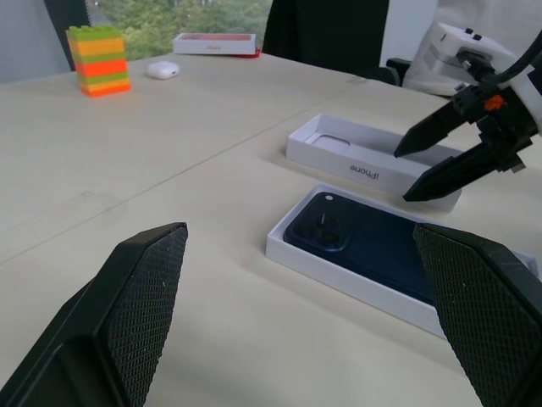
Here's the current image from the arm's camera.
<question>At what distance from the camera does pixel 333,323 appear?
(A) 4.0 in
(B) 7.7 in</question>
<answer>B</answer>
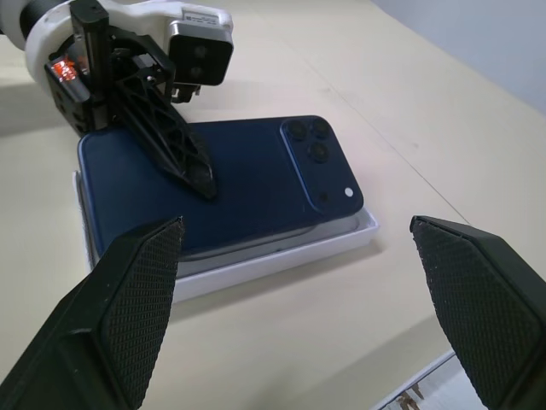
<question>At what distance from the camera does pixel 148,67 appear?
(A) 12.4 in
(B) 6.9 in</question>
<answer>B</answer>
